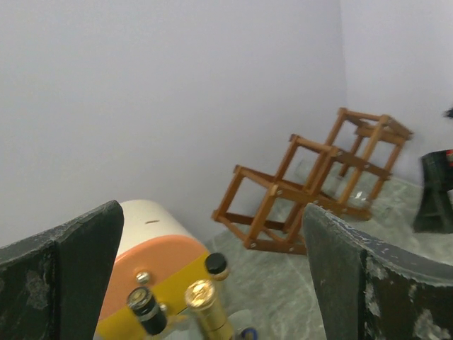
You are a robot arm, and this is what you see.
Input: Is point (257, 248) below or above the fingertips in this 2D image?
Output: Below.
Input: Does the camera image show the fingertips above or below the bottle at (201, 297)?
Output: Above.
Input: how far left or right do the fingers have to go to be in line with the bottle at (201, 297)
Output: Left by 1.4 cm.
